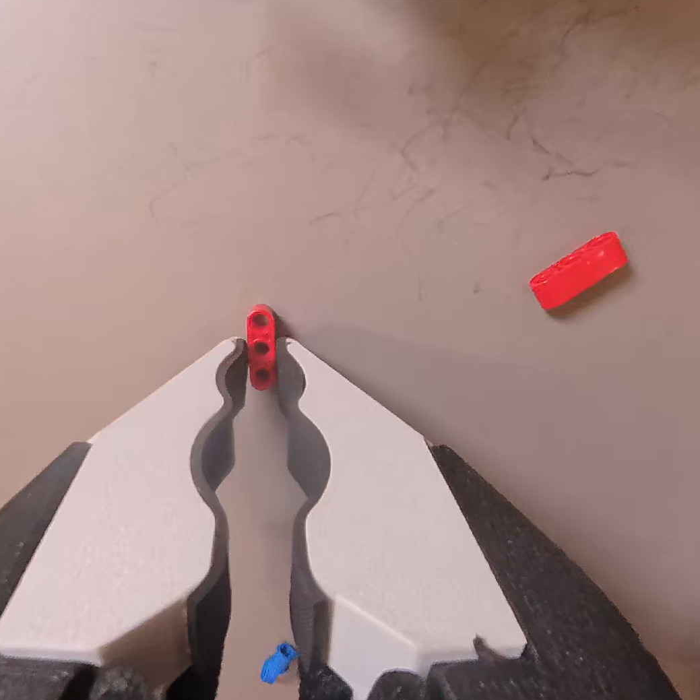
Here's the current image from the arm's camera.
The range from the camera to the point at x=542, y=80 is 0.147 m.
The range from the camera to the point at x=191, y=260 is 0.147 m.
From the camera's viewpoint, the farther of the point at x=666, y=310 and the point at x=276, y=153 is the point at x=666, y=310.
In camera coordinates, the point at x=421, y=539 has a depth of 0.079 m.
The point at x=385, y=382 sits 0.165 m from the camera.
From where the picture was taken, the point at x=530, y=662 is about 0.064 m away.
